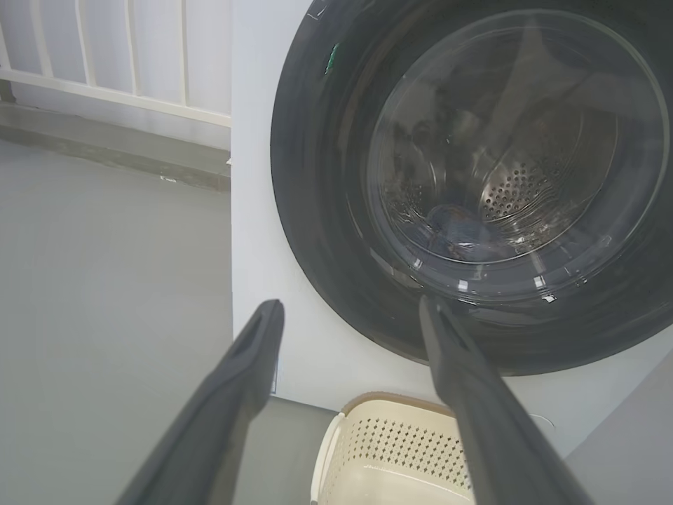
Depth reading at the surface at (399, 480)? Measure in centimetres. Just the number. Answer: 51
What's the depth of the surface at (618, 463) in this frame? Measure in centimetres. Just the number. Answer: 56
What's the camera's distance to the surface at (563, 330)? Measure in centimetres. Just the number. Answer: 37
